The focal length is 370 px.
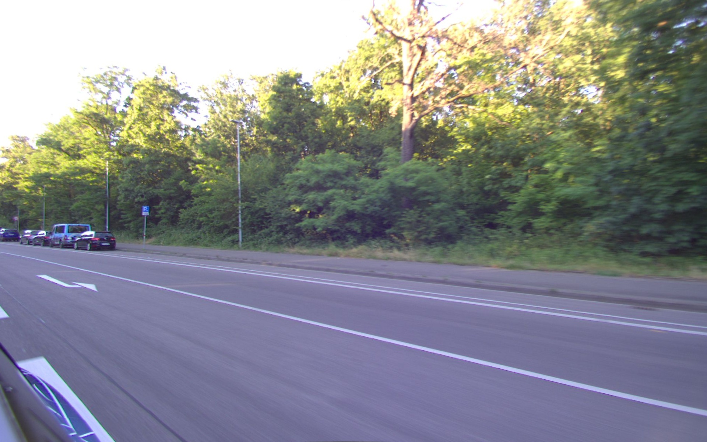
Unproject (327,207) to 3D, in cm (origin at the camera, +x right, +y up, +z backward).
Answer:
(-124, 74, -2187)

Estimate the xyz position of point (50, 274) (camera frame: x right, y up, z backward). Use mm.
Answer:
(-9913, -1793, -12259)

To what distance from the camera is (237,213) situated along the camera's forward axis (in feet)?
89.4

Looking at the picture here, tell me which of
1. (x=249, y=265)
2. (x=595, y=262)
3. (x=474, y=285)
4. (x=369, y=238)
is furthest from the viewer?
(x=369, y=238)

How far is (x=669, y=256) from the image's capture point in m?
13.9

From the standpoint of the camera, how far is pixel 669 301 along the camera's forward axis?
7972 millimetres

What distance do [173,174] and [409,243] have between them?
25.9 meters

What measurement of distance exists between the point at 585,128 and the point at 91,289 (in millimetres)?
26036

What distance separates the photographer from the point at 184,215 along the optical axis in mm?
38632

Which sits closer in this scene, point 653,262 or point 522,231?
point 653,262

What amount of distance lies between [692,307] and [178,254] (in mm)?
24354

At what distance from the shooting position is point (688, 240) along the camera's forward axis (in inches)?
452

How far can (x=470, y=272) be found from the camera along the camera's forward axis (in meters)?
12.8

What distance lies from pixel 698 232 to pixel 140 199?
37.5 meters

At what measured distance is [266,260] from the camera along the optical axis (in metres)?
18.4

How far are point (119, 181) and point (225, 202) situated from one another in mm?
20520

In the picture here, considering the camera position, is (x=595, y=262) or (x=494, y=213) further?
(x=494, y=213)

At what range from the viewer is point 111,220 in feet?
141

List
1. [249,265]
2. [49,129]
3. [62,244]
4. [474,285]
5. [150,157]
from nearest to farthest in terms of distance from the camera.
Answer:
[474,285], [249,265], [62,244], [150,157], [49,129]

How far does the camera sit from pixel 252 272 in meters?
13.9

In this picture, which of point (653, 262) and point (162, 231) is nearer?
point (653, 262)

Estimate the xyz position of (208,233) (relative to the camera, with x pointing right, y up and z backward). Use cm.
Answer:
(-1124, -108, -2959)

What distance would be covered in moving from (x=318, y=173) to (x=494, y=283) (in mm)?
13736
